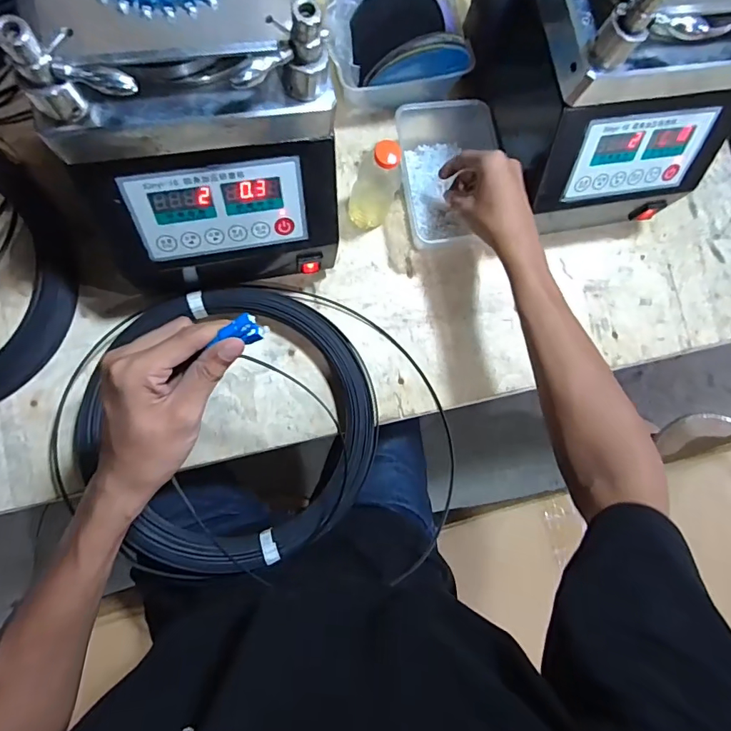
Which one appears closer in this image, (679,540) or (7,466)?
(679,540)

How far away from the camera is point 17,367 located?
507 millimetres

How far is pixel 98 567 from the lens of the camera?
1.073 feet

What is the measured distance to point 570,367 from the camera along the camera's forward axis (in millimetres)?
420

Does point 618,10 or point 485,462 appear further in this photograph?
point 485,462

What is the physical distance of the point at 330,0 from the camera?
532 mm

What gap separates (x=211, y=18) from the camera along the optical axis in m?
0.318

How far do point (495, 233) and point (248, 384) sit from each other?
326 mm

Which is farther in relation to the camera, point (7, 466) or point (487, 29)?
point (487, 29)

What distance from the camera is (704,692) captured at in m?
0.230

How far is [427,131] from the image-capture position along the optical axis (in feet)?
2.026

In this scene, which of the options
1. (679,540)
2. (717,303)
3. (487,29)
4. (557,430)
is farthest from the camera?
(717,303)

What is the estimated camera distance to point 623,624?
0.843 ft

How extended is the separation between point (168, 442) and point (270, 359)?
263 mm

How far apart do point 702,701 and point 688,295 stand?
0.585m

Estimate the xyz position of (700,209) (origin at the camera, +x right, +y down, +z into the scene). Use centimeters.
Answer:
(48.9, -22.8, 67.7)

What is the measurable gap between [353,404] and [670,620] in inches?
13.76

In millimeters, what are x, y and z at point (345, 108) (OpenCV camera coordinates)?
(-25, -334, 601)

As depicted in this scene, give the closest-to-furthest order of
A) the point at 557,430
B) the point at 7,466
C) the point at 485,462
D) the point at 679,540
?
1. the point at 679,540
2. the point at 557,430
3. the point at 7,466
4. the point at 485,462

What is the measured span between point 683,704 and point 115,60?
1.613ft

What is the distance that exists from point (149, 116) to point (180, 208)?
8.5cm

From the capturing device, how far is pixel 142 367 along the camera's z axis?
29.2cm

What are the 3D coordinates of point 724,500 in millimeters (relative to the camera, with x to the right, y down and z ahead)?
(601, 226, 776)
